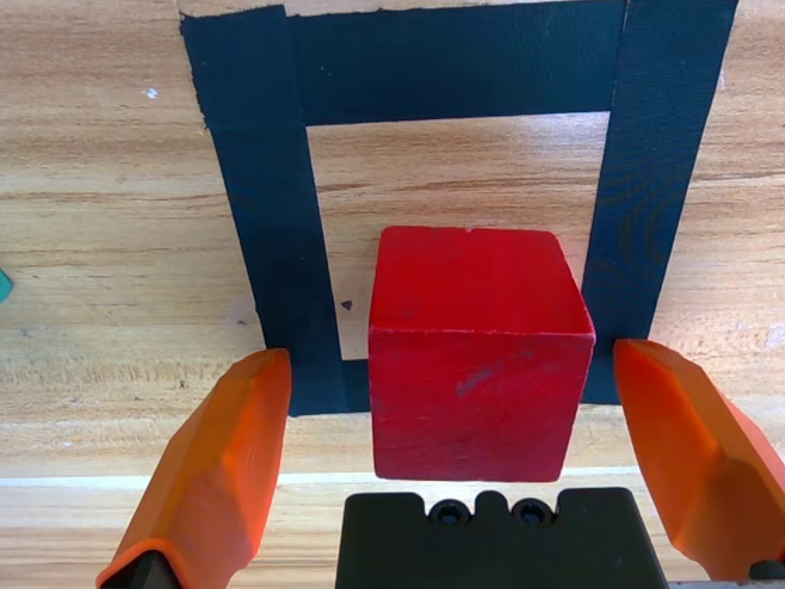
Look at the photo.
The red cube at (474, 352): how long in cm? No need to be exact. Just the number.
5
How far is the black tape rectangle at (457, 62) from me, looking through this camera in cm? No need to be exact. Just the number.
11
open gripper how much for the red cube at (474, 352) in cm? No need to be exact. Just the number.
4
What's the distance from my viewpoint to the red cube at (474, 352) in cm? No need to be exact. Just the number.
10
